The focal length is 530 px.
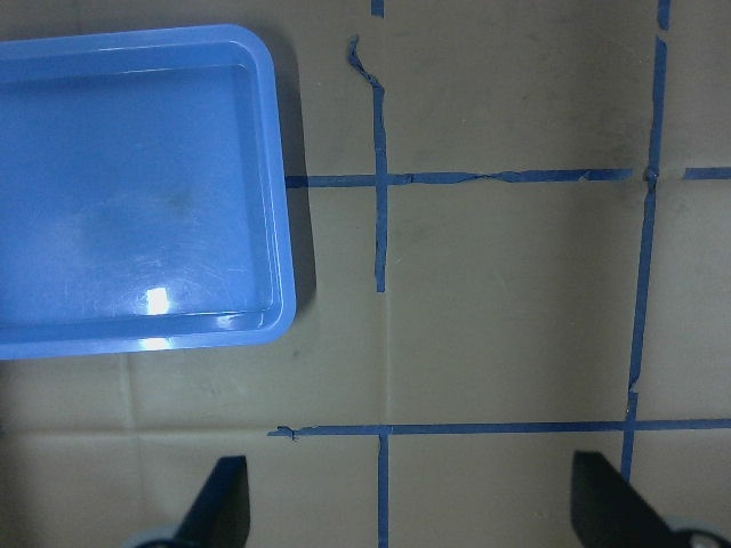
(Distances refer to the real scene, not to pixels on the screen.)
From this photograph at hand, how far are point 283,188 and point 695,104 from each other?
35.9 cm

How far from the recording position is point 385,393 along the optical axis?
1.675ft

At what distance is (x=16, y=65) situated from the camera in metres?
0.427

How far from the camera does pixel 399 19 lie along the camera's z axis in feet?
1.452

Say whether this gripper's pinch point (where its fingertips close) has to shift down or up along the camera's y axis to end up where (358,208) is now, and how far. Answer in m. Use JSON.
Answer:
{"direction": "up", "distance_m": 0.116}

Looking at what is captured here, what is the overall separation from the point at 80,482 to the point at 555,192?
54.1 cm

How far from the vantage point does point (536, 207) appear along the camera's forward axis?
0.474 metres

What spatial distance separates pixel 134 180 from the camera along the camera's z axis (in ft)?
1.546

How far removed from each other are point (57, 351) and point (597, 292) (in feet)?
1.615

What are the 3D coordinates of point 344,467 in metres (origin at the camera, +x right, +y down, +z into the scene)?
(-0.023, 0.192, 0.527)

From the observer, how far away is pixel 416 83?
453 millimetres

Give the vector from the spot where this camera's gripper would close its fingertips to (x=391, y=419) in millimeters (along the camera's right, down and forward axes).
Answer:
(11, 84, 356)

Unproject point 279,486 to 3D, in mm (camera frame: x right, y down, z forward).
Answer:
(-89, 214, 533)

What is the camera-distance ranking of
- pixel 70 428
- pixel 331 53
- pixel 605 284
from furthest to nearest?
pixel 70 428
pixel 605 284
pixel 331 53

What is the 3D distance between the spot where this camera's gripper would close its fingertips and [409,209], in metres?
0.336

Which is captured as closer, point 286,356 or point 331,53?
point 331,53

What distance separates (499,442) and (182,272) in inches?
13.54

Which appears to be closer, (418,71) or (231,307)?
(418,71)

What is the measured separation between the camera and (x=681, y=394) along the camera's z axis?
1.668 ft

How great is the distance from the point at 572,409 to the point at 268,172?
35.9 centimetres

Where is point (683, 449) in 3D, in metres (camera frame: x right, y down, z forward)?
(0.310, 0.172, 0.520)

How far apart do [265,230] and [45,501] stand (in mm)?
367

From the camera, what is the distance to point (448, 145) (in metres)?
0.463

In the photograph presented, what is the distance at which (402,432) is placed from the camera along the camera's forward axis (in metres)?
0.520

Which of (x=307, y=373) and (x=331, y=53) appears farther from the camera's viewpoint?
(x=307, y=373)

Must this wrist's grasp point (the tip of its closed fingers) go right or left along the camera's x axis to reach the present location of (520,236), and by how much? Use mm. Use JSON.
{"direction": "right", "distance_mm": 125}

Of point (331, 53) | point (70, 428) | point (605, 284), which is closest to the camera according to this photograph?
point (331, 53)
